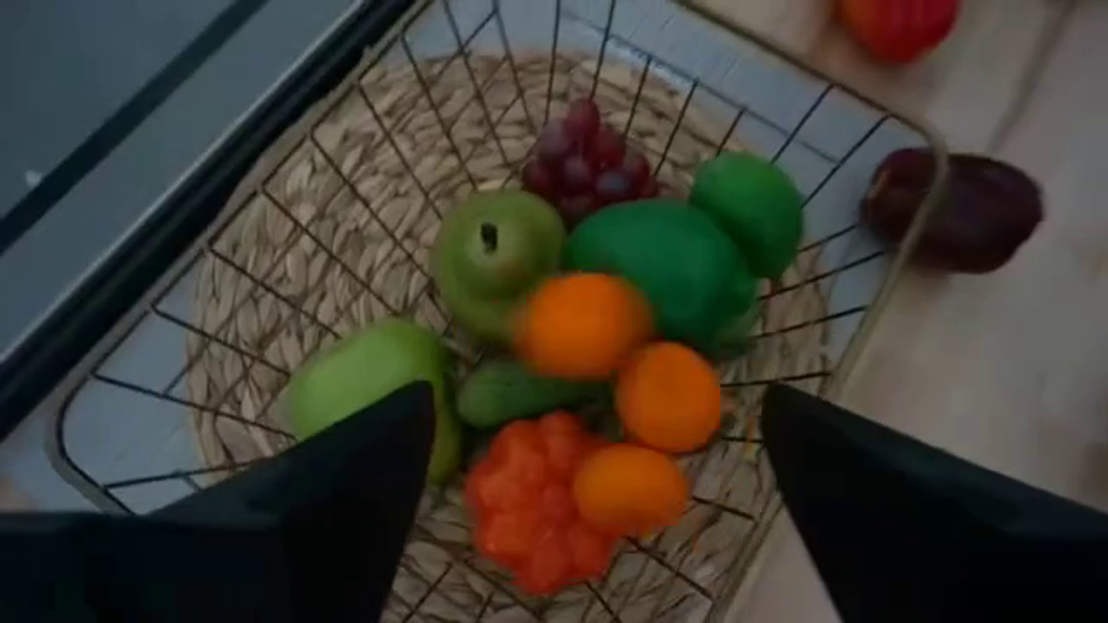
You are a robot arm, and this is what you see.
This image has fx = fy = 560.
> If the green fruit at <745, 191> had been mistakenly moved to exactly where the cucumber is, which way would it need to go back in the image, right or left? Answer in JSON.
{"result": "right"}
> Is a rightward move in the image the correct choice for getting from the cucumber to the green fruit at <745, 191>? Answer in JSON.
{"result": "yes"}
